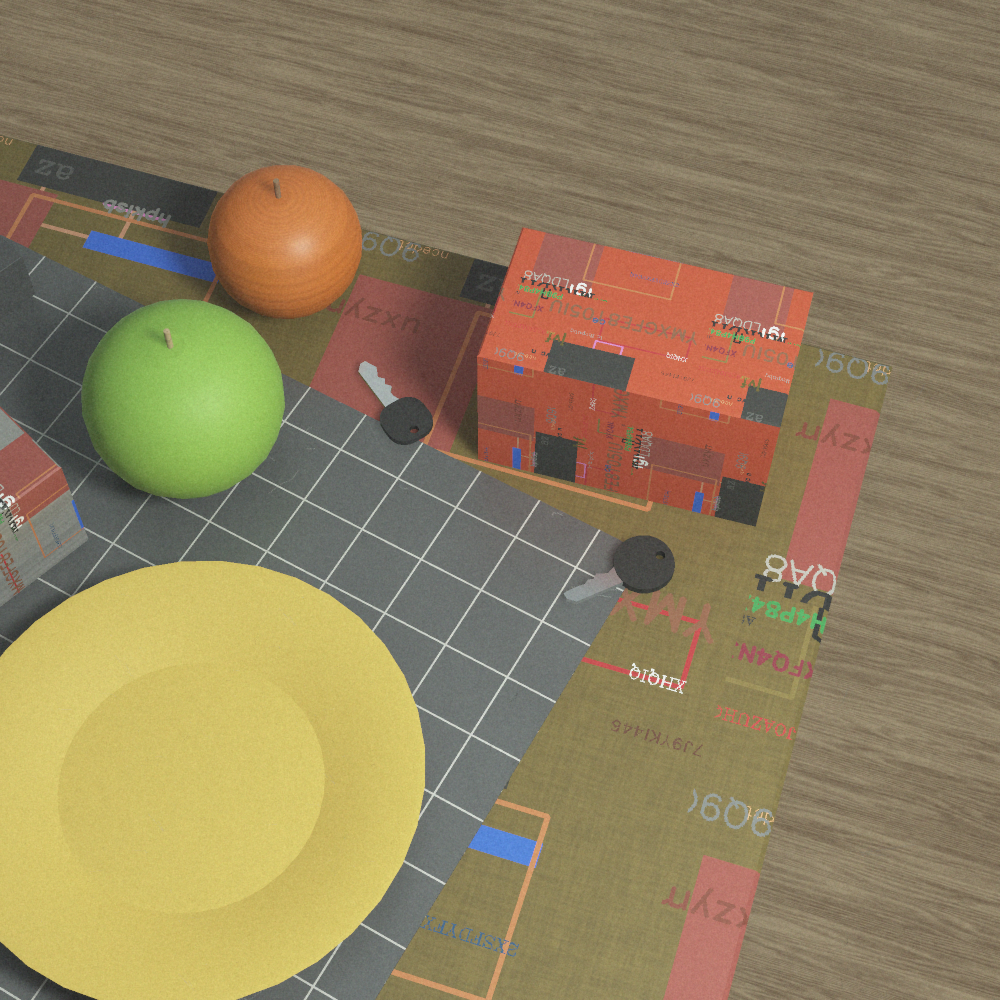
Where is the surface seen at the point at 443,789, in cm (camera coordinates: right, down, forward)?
(-2.2, 11.1, 71.9)

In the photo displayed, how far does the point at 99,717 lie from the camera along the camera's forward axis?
72.9 cm

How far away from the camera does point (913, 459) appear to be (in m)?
1.83

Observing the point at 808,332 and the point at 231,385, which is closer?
the point at 231,385

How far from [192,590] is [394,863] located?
0.464 ft

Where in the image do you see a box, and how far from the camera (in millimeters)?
(638,374), 724 millimeters

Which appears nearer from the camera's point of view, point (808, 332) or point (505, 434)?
point (505, 434)

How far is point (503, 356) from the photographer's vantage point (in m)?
0.73

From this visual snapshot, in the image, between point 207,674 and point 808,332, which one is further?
point 808,332

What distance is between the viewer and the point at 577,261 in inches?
29.59

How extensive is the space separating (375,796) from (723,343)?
220mm

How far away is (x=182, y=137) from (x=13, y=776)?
1.42 metres

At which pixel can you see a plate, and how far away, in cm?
(199, 782), 71.6 cm

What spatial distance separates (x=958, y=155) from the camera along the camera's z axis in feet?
6.64

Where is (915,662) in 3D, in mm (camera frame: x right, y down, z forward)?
(380, 149, 1717)

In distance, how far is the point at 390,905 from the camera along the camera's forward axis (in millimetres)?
696

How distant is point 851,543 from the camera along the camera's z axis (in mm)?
1780

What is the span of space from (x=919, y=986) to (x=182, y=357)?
1.07 meters

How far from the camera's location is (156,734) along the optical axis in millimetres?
726
